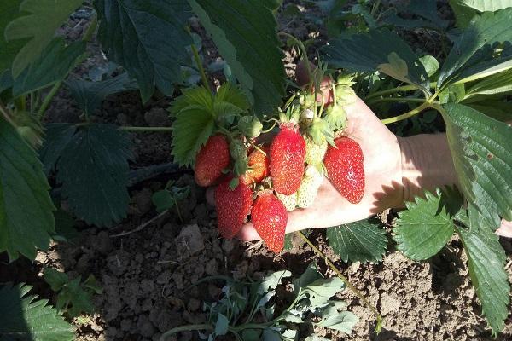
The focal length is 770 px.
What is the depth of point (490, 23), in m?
0.58
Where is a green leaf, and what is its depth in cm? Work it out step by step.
Location: (486, 268)
Edge pixels: (471, 207), (500, 330)
Size in pixels = sqrt((500 - 471)**2 + (330 - 207)**2) = 126 px
Real size ~ 9.8 cm
Distance = focal length * real size / size in pixels = 770 * 9.8 / 126 = 59.9 cm
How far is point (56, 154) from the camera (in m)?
0.59
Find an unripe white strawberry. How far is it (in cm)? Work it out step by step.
Location: (309, 187)
Edge pixels: (302, 207), (317, 167)
Size in pixels = sqrt((317 - 302)**2 + (207 - 167)**2) = 43 px
Real size ~ 3.4 cm
Distance = focal length * real size / size in pixels = 770 * 3.4 / 43 = 60.9 cm
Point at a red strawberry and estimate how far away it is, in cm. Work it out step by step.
Location: (288, 159)
Edge pixels: (285, 194), (289, 123)
Size in pixels = sqrt((289 - 285)**2 + (194 - 123)**2) = 71 px
Real size ~ 5.3 cm
Distance = focal length * real size / size in pixels = 770 * 5.3 / 71 = 57.5 cm
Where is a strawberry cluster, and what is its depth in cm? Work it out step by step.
Location: (281, 163)
Edge pixels: (216, 202), (354, 96)
Size in pixels = sqrt((354 - 216)**2 + (202 - 96)**2) = 174 px
Real size ~ 13.3 cm
Distance = focal length * real size / size in pixels = 770 * 13.3 / 174 = 58.9 cm
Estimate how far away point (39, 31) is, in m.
0.39
